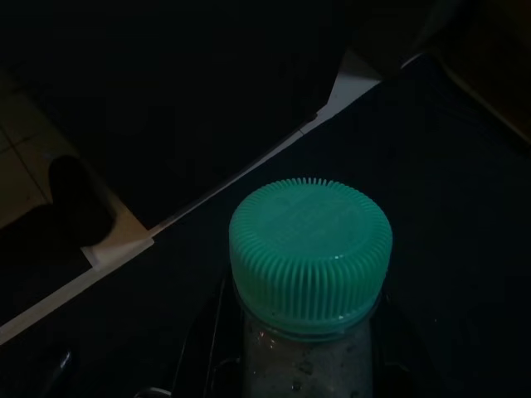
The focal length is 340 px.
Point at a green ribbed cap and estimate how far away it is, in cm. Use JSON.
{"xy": [310, 240], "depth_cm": 6.5}
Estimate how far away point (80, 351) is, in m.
0.50
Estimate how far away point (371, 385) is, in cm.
7.0
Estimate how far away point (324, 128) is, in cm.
67.8
